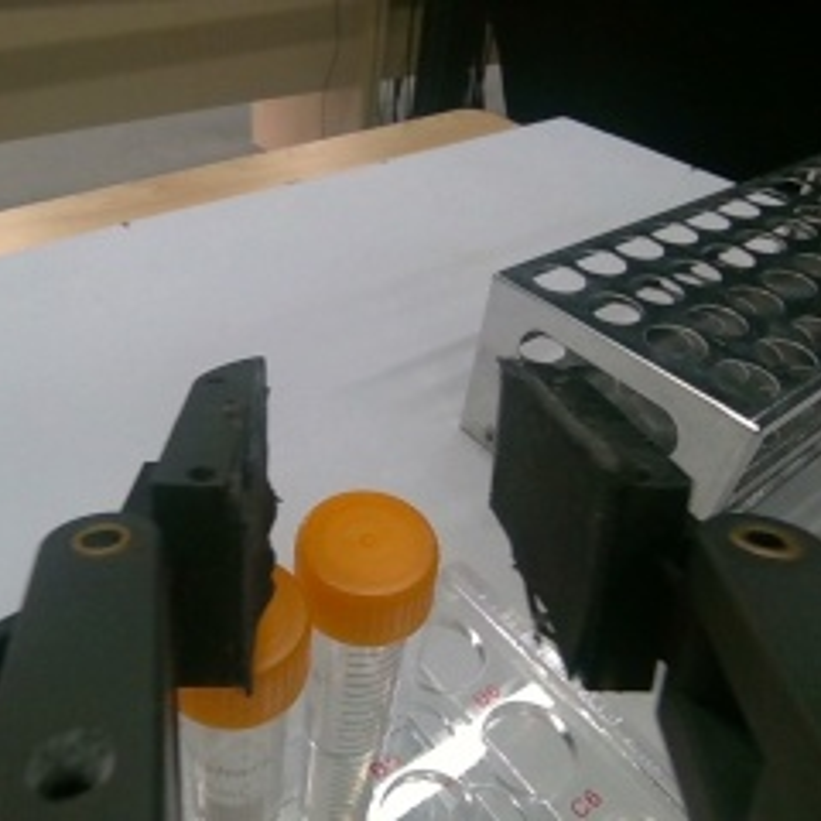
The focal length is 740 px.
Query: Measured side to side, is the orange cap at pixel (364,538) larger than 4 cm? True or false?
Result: False
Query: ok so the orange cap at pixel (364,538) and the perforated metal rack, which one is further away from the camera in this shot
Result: perforated metal rack
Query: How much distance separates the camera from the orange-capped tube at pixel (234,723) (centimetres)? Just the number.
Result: 8.7
